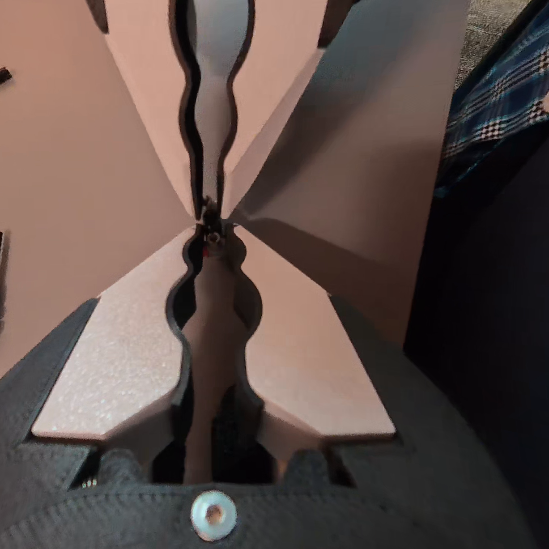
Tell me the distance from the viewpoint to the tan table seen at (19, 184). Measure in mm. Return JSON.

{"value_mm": 156}

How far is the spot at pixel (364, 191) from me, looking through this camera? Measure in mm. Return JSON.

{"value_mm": 173}

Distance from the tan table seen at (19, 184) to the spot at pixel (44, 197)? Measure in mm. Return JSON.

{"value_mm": 15}

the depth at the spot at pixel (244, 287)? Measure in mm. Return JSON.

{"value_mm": 105}

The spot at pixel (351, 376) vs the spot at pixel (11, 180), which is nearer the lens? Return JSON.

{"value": "spot at pixel (351, 376)"}

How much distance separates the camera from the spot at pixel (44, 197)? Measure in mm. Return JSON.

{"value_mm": 156}

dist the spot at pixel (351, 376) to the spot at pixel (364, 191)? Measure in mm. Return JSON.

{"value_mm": 114}

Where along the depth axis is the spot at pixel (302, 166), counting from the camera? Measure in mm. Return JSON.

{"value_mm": 172}

